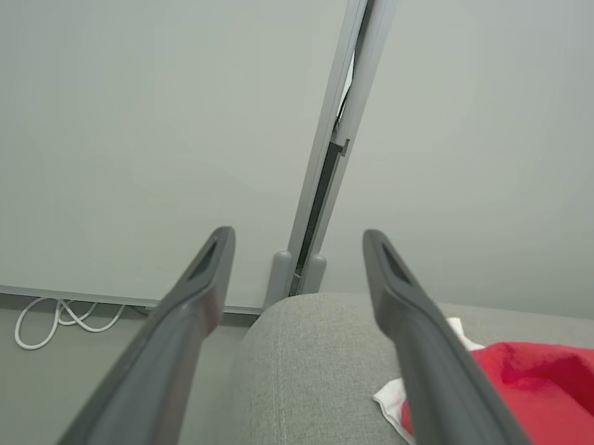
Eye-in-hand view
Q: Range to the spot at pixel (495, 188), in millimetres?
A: 707 mm
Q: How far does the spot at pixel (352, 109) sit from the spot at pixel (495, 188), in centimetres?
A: 37.7 cm
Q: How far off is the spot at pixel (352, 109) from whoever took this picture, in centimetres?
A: 60.0 cm
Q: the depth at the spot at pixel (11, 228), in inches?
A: 23.8 in
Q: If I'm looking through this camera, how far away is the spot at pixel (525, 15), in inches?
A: 21.8 in
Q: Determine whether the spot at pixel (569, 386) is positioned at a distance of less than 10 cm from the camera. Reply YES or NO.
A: NO
